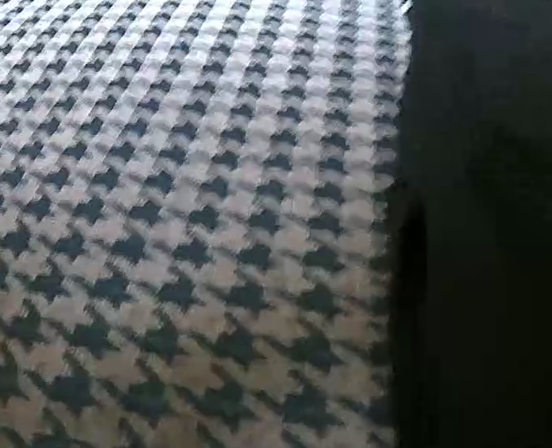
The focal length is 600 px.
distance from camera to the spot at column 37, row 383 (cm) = 19
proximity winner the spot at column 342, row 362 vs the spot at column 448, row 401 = spot at column 448, row 401
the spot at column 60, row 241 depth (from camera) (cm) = 25
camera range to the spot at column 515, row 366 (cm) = 18
